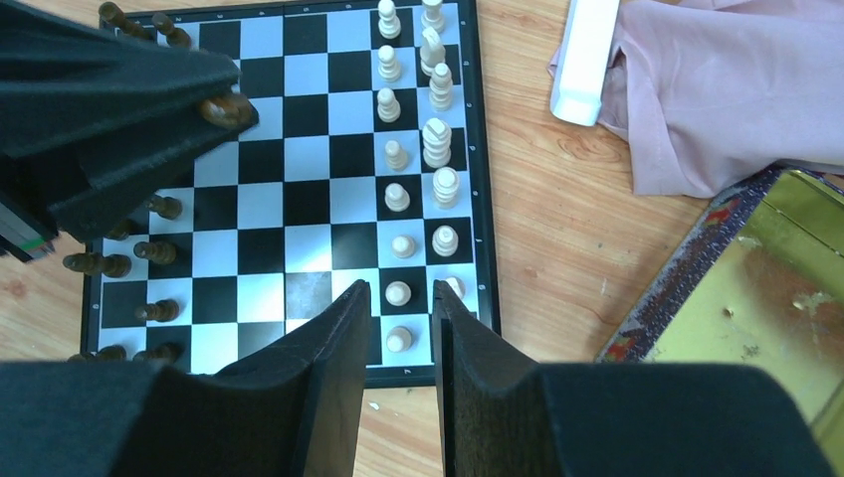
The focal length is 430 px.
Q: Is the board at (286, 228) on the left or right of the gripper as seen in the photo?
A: Left, that's it.
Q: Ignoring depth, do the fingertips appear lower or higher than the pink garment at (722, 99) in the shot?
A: The fingertips are lower in the shot.
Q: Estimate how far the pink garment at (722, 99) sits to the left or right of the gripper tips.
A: Around 0.188 meters to the right.
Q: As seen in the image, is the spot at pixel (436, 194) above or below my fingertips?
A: In the image, the spot at pixel (436, 194) is above the fingertips.
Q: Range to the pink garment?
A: 0.254 meters.
